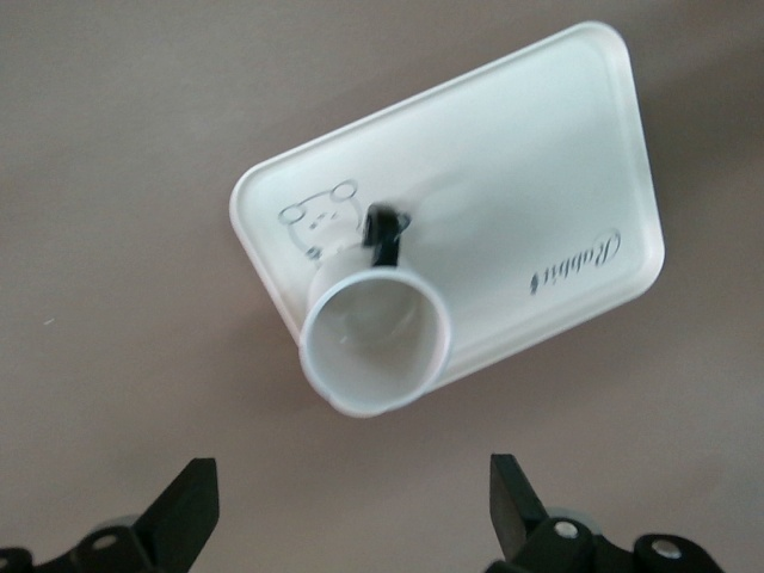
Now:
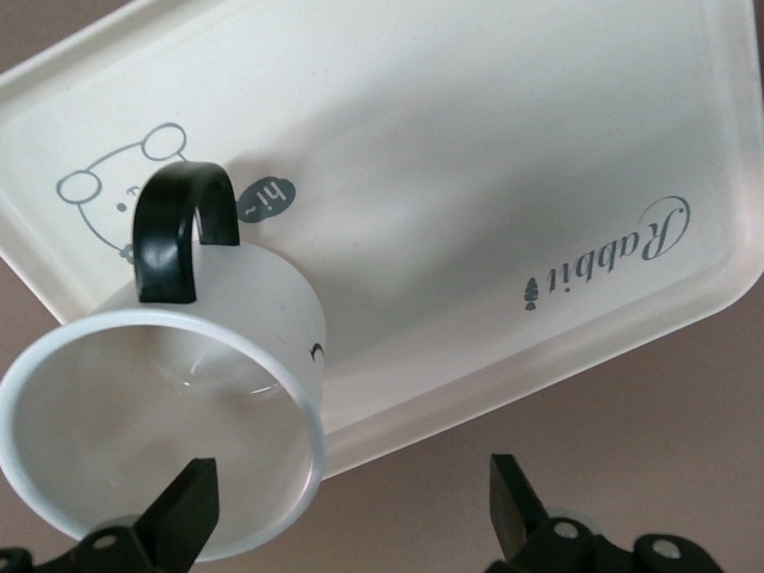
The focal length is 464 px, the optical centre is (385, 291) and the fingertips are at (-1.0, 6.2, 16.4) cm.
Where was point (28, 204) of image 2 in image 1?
[261, 223]
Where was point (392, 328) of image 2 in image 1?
[456, 302]
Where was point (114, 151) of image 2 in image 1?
[315, 195]
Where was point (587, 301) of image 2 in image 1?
[565, 289]
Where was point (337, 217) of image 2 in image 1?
[432, 235]
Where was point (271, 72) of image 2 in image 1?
[406, 157]
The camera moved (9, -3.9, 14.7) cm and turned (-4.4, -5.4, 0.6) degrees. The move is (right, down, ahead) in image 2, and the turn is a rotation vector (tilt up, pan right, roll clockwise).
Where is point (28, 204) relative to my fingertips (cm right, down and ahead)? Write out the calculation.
In image 1: (261, 223)
Lens distortion: small
Without the rotation = (261, 223) rotated by (4.4, 5.4, -0.6) degrees = (305, 189)
Parallax in x = 305 - 28 = 277 px
Pixels from centre = 305 - 385 = -80 px
Depth = (focal length * move right - pixels from centre * move ahead) / parallax = (464 * 9 - (-80) * 14.7) / 277 = (4176 - (-1176)) / 277 = 5352 / 277 = 19.3 cm
Right of the camera: about -15.1 cm
Down from the camera: about -3.7 cm
From the fingertips = (right, down, depth) - fingertips = (-15.1, -3.7, 19.3) - (-1.0, 6.2, 16.4) = (-14.1, -9.9, 2.9) cm
If I closed now, would that point be between the fingertips? no
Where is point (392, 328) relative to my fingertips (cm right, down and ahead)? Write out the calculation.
In image 1: (456, 302)
Lens distortion: small
Without the rotation = (456, 302) rotated by (4.4, 5.4, -0.6) degrees = (502, 265)
Parallax in x = 502 - 392 = 110 px
Pixels from centre = 502 - 385 = 117 px
Depth = (focal length * move right - pixels from centre * move ahead) / parallax = (464 * 9 - 117 * 14.7) / 110 = (4176 - 1719.9) / 110 = 2456.1 / 110 = 22.3 cm
Right of the camera = (x - centre x) * depth / focal length = (392 - 385) * 22.3 / 464 = 0.3 cm
Down from the camera = (y - centre y) * depth / focal length = (328 - 291) * 22.3 / 464 = 1.8 cm
From the fingertips = (right, down, depth) - fingertips = (0.3, 1.8, 22.3) - (-1.0, 6.2, 16.4) = (1.3, -4.4, 5.9) cm
If I closed now, would that point be between the fingertips? no
